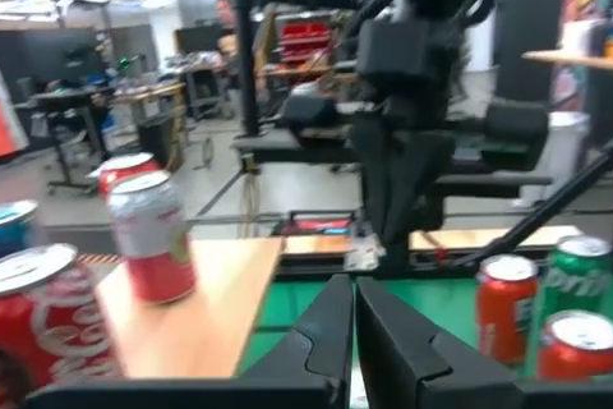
(1) Suppose the image is cut down the middle and the two halves trade places. Would the Coca-Cola can seen at (151, 237) then sit in the right-hand half?
(A) no
(B) yes
Solution: B
(2) If the Coca-Cola can seen at (151, 237) had been mistakenly moved to exactly where the green can seen at (580, 262) is, which way would it need to go back in the image, right or left?
(A) left
(B) right
Solution: A
(3) If the arm reached for the image centre instead of the green can seen at (580, 262), which way would it be off from the green can seen at (580, 262), right or left?
(A) left
(B) right
Solution: A
